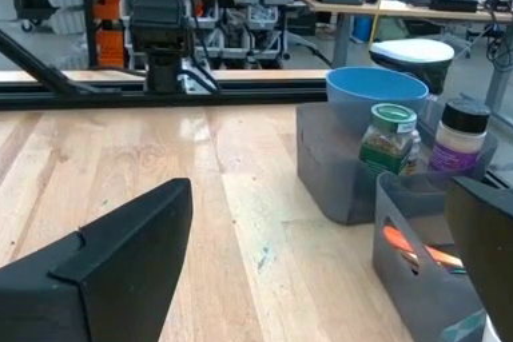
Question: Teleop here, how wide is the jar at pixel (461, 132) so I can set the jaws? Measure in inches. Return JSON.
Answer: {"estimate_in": 1.8}

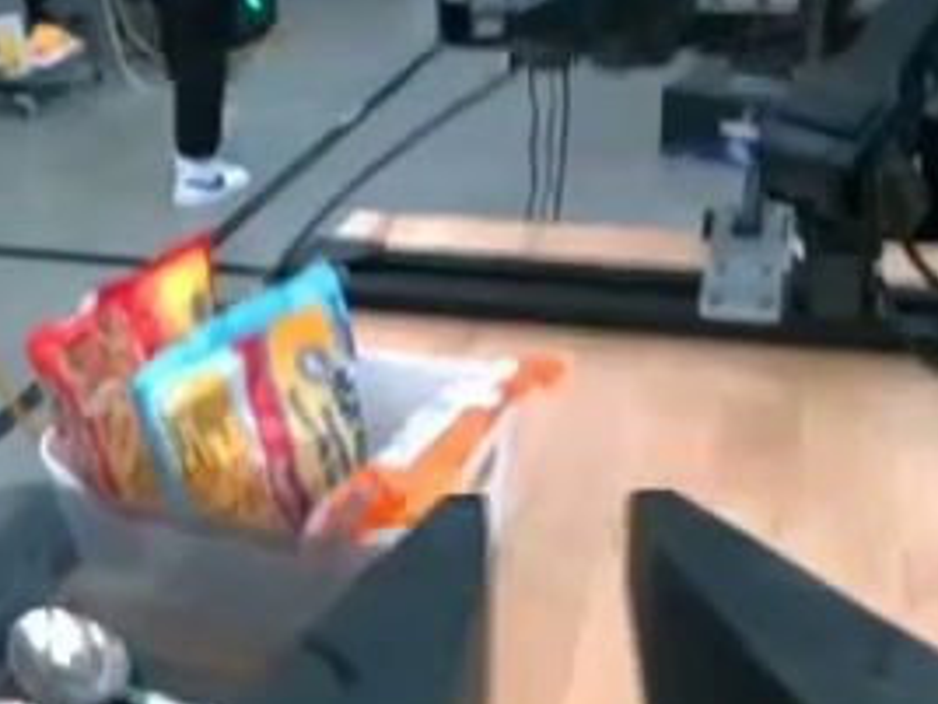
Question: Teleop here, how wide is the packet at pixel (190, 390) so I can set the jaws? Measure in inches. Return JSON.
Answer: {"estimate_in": 1.7}

